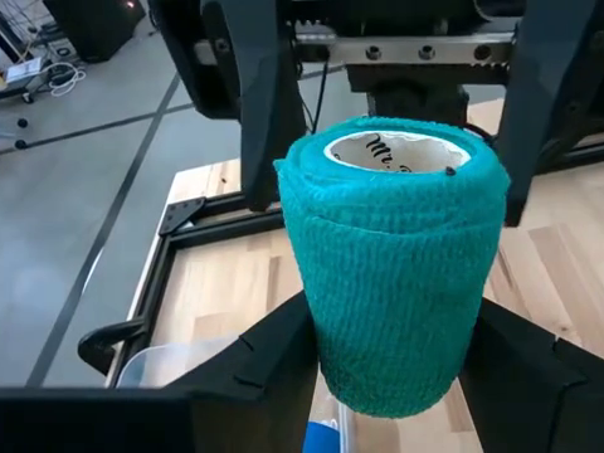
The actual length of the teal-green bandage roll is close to 6 centimeters.
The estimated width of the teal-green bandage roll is 4 centimeters.
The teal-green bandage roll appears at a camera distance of 6 centimeters.
